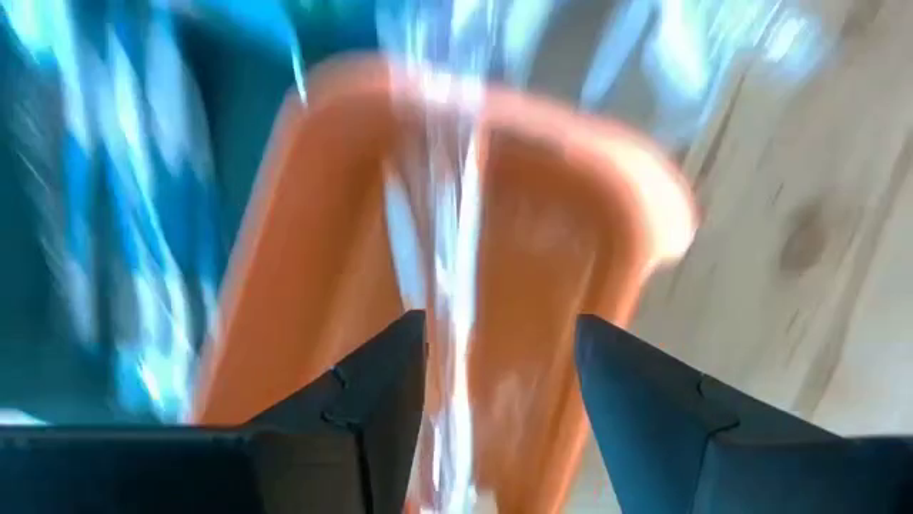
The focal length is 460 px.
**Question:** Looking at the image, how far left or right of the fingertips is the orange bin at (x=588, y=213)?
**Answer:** 0.049 m to the right.

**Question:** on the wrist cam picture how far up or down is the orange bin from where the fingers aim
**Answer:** 0.004 m up.

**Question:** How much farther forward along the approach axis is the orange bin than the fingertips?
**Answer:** 0.110 m.

